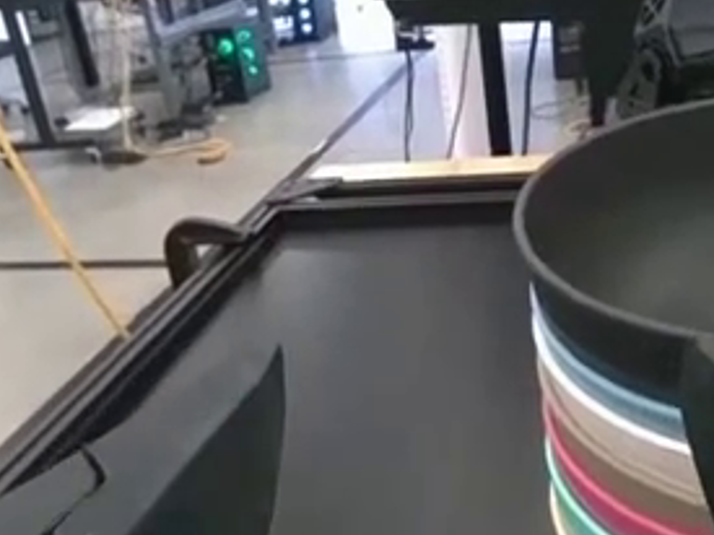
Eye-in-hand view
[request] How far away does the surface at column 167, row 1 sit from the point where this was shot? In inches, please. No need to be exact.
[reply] 170 in.
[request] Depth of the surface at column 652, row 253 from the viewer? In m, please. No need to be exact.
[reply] 0.29 m.
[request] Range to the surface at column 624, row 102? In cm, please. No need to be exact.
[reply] 71 cm.
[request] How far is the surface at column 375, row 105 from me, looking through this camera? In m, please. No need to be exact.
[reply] 4.27 m.
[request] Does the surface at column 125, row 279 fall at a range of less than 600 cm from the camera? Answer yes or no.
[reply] Yes.
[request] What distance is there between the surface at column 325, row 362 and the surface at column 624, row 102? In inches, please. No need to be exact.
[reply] 14 in.
